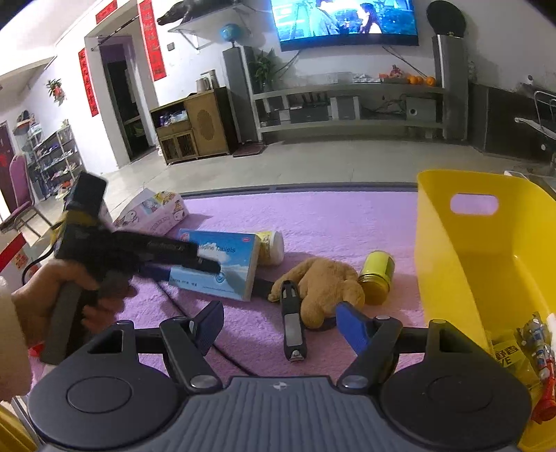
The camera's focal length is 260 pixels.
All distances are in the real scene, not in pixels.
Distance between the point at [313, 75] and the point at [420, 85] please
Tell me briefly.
It's about 0.96 m.
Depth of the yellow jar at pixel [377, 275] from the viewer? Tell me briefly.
0.26 m from the camera.
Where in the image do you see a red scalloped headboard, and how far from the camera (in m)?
I can't tell, because I don't see any red scalloped headboard.
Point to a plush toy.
[323, 285]
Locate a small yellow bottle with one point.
[271, 247]
